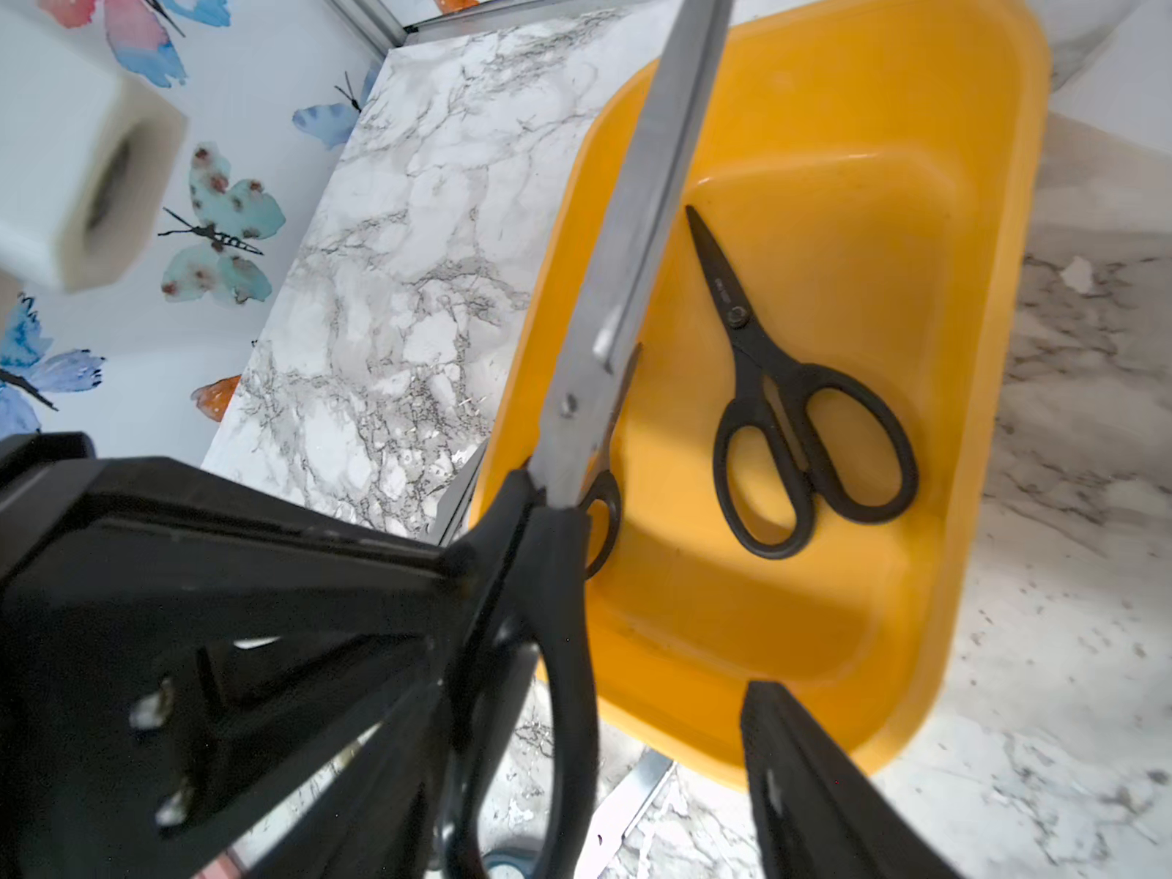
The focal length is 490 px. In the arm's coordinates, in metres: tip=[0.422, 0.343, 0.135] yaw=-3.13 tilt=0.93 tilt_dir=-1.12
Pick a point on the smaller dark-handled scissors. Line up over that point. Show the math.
Smaller dark-handled scissors: at (762, 361)
Where the gripper would land: (741, 674)
Gap right in the image ≈ 0.024 m
Gap up in the image ≈ 0.118 m
Image right, in the arm's axes = (cos(yaw), sin(yaw)) = (cos(-3.13), sin(-3.13)) = (-1.000, -0.012)
Image up, in the arm's axes = (-sin(yaw), cos(yaw)) = (0.012, -1.000)
Move = gap right × image right + gap up × image up = 0.024 × (-1.000, -0.012) + 0.118 × (0.012, -1.000) = (-0.023, -0.118) m
Goal = tip + move = (0.422, 0.343) + (-0.023, -0.118) = (0.399, 0.225) m
Length of the move = √((-0.023)² + (-0.118)²) = 0.120 m
Lined up already (within 0.02 m)? 0.120 ≥ 0.02, so no
